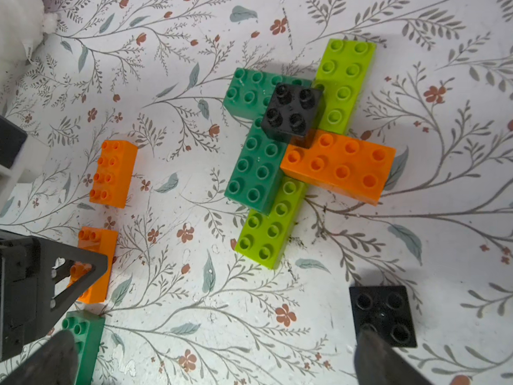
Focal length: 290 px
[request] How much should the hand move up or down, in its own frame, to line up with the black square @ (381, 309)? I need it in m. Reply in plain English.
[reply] In the gripper's own frame, the vertical correction needed to align with the black square @ (381, 309) is 0.055 metres down.
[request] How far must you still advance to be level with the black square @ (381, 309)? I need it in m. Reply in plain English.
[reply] Along the gripper's pointing direction, the black square @ (381, 309) lies ahead of the fingertips by 0.065 metres.
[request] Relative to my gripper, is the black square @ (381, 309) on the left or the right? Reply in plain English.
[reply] Relative to the gripper, the black square @ (381, 309) is on the right.
